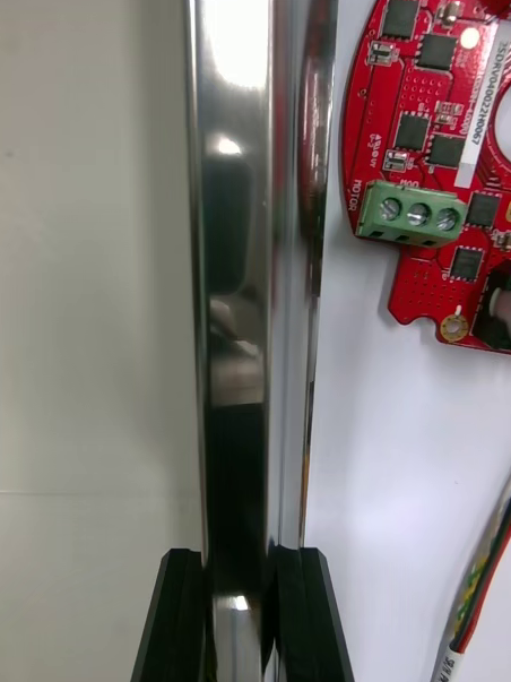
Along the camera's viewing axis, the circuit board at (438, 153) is 4 inches out.
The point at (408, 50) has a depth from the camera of 4 inches.
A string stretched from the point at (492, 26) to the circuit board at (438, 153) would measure 1 inch.
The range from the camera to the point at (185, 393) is 4 inches.
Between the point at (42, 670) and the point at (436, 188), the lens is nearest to the point at (436, 188).
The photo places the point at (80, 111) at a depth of 4 inches.
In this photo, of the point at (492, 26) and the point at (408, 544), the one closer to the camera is the point at (492, 26).
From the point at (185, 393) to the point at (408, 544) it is 3 inches.
